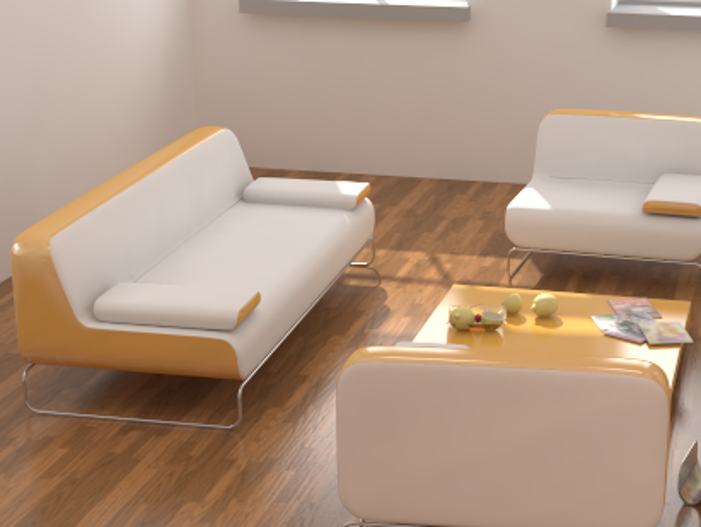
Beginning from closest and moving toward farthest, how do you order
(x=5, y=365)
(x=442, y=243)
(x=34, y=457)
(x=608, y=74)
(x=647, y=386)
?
(x=647, y=386), (x=34, y=457), (x=5, y=365), (x=442, y=243), (x=608, y=74)

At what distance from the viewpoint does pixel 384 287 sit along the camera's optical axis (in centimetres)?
687

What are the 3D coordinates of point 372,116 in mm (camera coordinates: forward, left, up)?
(8833, -133, 850)

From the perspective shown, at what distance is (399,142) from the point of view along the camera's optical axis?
8826 mm

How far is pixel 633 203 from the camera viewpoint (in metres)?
6.84

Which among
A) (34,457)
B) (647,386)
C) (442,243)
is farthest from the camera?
(442,243)

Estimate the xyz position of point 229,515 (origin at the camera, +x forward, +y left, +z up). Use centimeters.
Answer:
(469, 37, -78)

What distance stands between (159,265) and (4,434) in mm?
980

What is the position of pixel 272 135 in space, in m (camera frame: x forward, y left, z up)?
(9.04, 0.46, 0.75)

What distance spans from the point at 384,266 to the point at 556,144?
1.04 m

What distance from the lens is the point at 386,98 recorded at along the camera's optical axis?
8774 millimetres

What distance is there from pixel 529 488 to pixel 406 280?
9.49 feet

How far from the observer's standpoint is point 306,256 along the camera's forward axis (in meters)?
6.13

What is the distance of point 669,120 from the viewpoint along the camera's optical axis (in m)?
7.16

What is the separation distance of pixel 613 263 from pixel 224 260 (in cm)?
208

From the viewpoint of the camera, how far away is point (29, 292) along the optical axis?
5.37 metres

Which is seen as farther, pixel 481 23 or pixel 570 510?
pixel 481 23

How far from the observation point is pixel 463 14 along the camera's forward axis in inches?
332

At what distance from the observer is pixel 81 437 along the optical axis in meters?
5.30

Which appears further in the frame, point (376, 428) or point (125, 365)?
point (125, 365)

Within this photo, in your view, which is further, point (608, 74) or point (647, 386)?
point (608, 74)

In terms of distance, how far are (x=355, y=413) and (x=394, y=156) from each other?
4.82m

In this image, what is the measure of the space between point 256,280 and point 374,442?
1.72 meters
